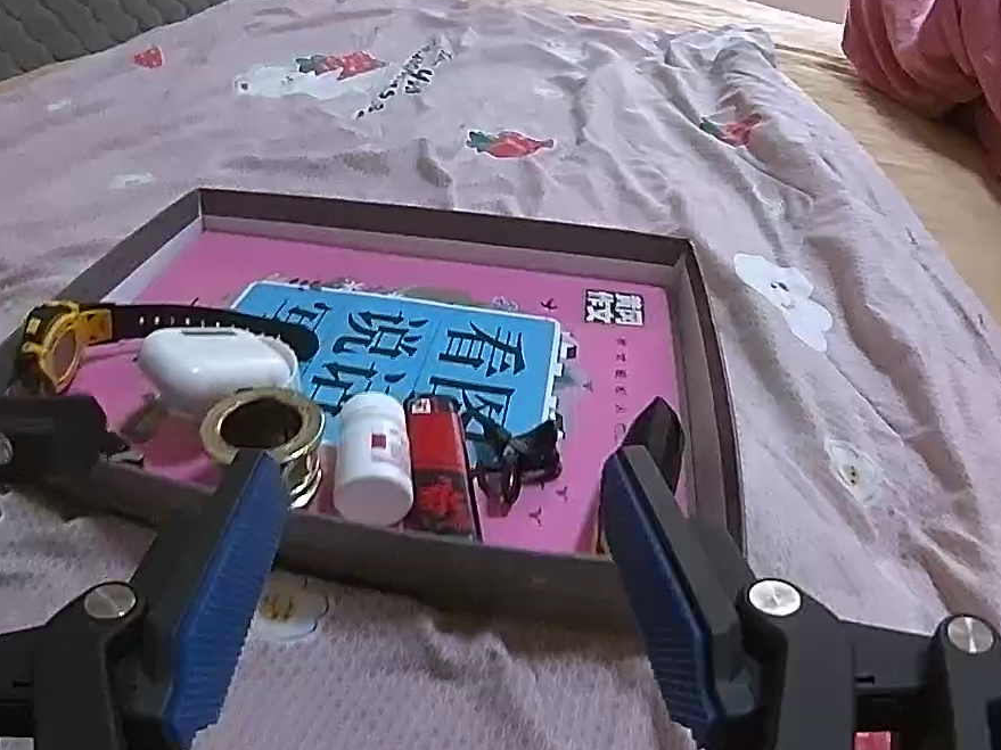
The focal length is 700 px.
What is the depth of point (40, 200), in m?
0.453
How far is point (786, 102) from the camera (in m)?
0.645
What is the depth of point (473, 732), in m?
0.177
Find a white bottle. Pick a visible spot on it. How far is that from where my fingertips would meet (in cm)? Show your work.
Where the fingertips would meet: at (453, 474), depth ≈ 12.9 cm
White bottle: at (374, 489), depth ≈ 22.6 cm
Forward = object depth - fingertip depth = 22.6 - 12.9 = 9.7 cm
Right of the fingertips ≈ -2.6 cm
Down from the fingertips ≈ 3.3 cm
Total distance = sqrt(forward^2 + right^2 + down^2) = sqrt(9.7^2 + (-2.6)^2 + 3.3^2) = 10.6 cm
